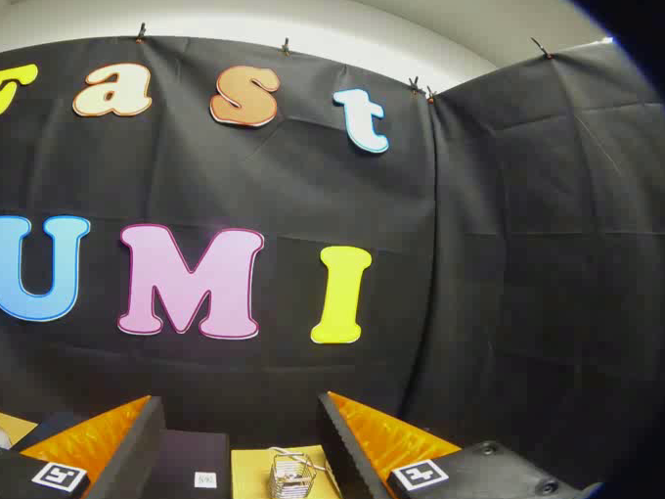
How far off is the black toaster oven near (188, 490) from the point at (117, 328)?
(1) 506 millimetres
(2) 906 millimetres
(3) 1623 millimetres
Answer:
(1)
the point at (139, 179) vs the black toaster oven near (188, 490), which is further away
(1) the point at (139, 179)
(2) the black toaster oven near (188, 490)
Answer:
(1)
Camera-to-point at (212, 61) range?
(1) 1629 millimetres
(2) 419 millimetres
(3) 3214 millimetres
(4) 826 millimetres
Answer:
(4)
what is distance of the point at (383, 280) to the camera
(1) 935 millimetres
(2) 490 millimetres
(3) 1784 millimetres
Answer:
(1)
